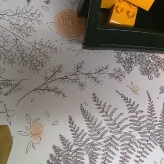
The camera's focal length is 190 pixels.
How far is the black bin at 135,38 from the fingertips, broken down into sideways, up-down and forward-back? [centimeters] A rough figure will do.
right 4, then up 1, then forward 13
